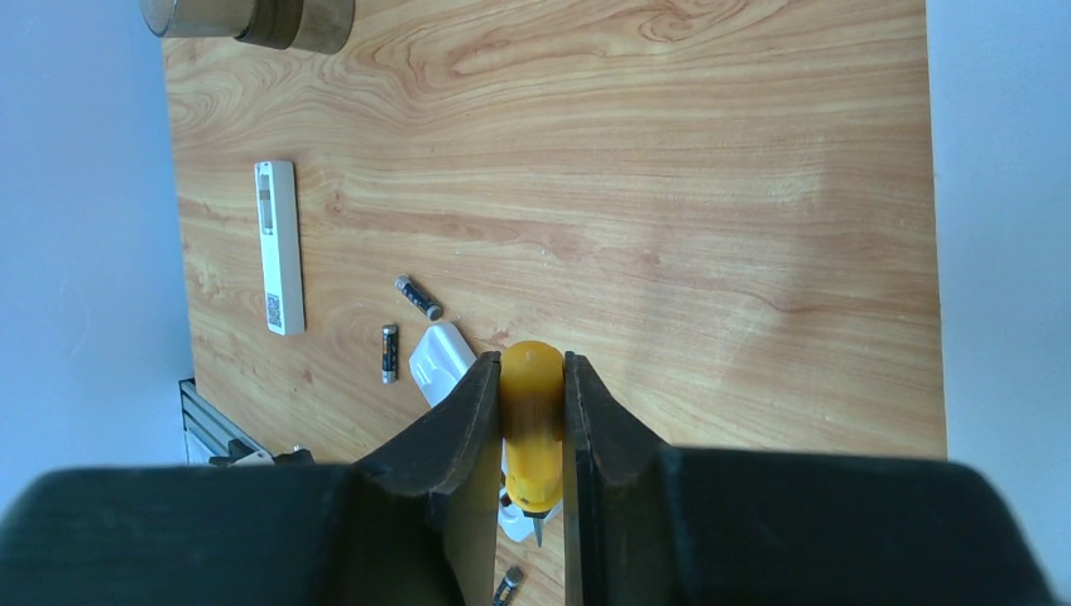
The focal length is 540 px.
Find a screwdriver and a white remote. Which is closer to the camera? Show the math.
Screwdriver: at (533, 371), depth ≈ 13.1 cm
White remote: at (277, 195), depth ≈ 45.1 cm
Depths: 13.1 < 45.1
Closer to the camera: screwdriver
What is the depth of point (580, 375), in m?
0.119
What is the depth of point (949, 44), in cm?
15.9
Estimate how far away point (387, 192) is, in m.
0.373
